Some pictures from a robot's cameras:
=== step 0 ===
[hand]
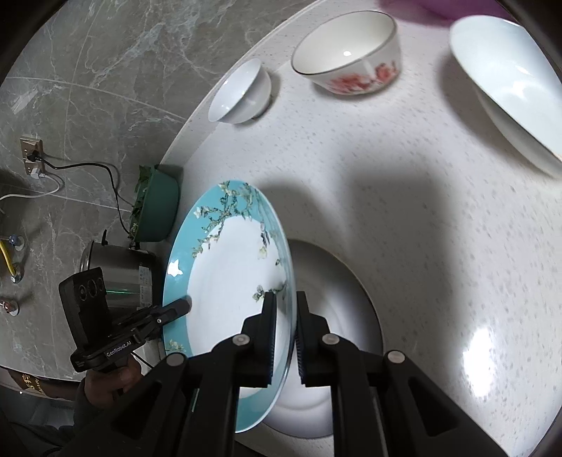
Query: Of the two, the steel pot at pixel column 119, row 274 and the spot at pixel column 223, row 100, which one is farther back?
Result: the steel pot at pixel column 119, row 274
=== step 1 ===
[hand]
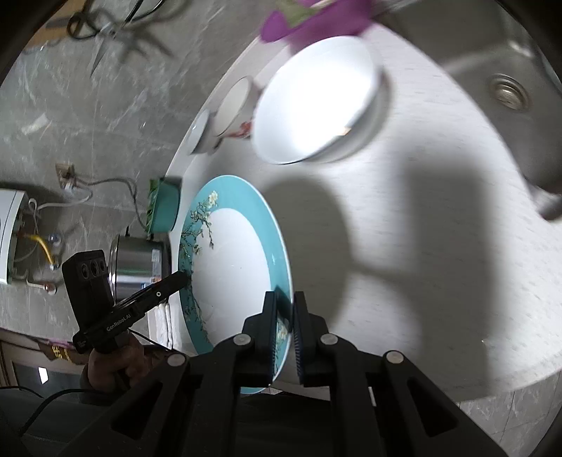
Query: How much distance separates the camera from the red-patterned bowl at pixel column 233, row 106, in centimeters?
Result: ~27.9 cm
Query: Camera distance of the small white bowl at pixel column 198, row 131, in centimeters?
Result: ~38.8 cm
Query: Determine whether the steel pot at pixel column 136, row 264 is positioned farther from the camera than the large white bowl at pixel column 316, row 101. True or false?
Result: true
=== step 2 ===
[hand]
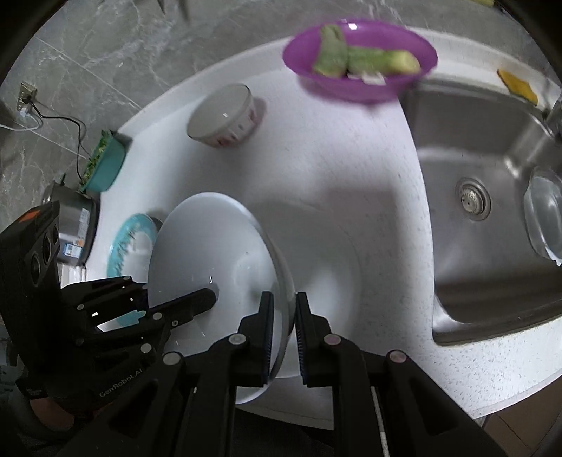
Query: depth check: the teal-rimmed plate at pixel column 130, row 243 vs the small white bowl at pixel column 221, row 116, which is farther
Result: the teal-rimmed plate
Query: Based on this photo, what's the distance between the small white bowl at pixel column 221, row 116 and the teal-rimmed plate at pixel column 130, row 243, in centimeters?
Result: ~26.5 cm
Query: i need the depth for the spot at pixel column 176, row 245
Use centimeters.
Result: ~15.8 cm
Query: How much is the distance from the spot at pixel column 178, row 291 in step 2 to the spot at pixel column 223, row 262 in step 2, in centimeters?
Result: ~4.7 cm
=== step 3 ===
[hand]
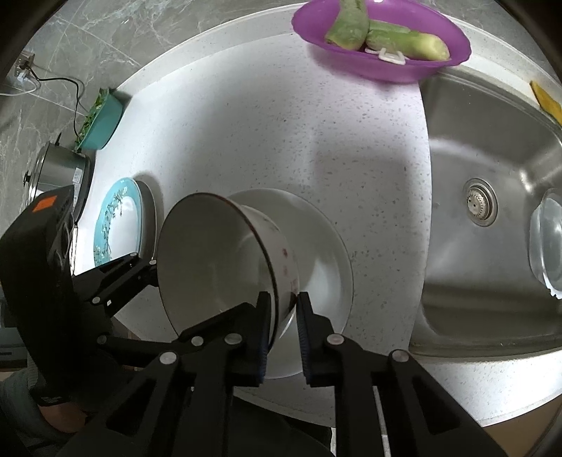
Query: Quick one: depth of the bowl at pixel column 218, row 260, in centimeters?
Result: ~16.3 cm
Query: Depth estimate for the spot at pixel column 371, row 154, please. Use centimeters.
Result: ~18.7 cm
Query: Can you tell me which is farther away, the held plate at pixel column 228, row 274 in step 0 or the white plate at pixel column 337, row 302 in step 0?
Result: the held plate
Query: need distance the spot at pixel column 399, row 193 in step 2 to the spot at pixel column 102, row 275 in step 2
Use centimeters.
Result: ~61.8 cm
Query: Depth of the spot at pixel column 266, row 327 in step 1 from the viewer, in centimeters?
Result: ~9.1 cm
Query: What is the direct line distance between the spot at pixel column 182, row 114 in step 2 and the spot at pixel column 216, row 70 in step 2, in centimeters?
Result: ~13.6 cm
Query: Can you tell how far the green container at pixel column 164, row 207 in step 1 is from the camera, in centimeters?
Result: ~58.1 cm
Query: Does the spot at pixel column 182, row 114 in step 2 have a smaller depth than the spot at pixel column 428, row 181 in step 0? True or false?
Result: false
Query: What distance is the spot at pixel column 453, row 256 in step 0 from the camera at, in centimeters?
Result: ~10.5 cm
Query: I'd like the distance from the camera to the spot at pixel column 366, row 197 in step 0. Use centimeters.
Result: ~15.5 cm
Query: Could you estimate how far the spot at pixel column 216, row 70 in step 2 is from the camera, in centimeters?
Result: ~31.4 cm
